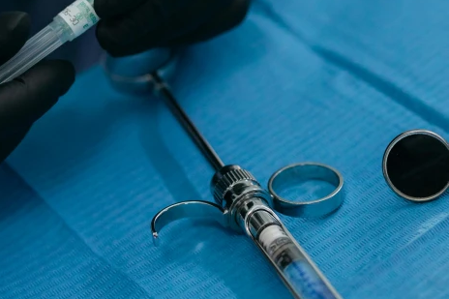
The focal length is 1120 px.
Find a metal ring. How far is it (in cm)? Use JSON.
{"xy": [302, 175], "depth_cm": 48.3}
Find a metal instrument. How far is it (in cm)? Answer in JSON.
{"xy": [262, 232], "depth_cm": 43.9}
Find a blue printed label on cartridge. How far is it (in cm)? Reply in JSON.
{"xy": [315, 295], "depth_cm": 41.6}
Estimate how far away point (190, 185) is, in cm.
49.7
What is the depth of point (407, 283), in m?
0.43
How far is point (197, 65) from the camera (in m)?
0.56
